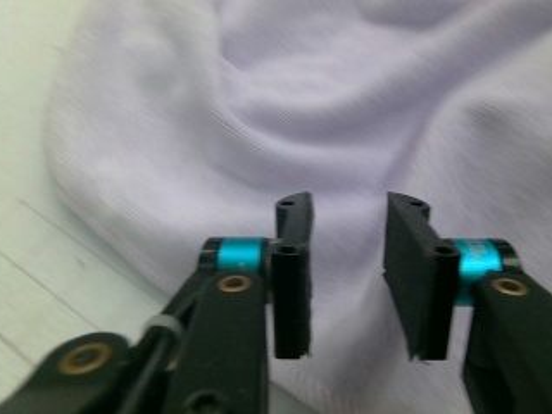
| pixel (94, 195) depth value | 160 mm |
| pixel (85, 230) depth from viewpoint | 163 mm |
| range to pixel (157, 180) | 172 mm |
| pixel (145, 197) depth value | 165 mm |
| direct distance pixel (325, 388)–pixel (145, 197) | 106 mm |
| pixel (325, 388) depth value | 106 mm |
